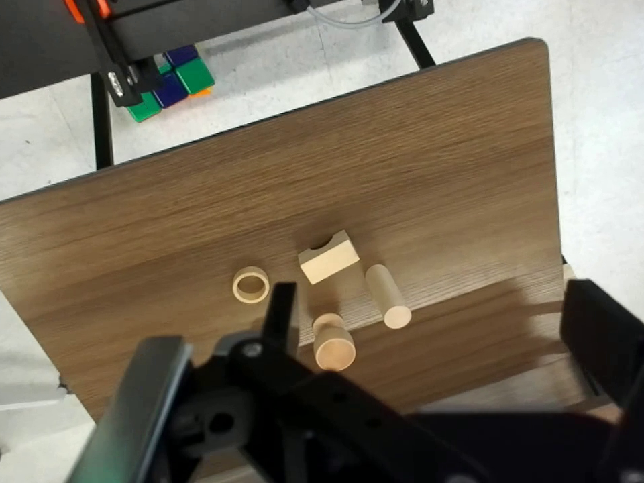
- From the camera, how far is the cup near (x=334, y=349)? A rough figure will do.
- 565 mm
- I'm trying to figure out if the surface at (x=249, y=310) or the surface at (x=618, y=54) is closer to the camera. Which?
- the surface at (x=249, y=310)
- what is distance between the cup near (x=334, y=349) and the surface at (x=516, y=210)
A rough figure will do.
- 268 mm
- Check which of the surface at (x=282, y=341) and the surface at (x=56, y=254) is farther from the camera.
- the surface at (x=56, y=254)
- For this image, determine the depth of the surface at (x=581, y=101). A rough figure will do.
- 1223 mm
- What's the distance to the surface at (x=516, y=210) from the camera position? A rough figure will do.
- 568 mm
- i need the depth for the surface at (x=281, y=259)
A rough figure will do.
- 568 mm
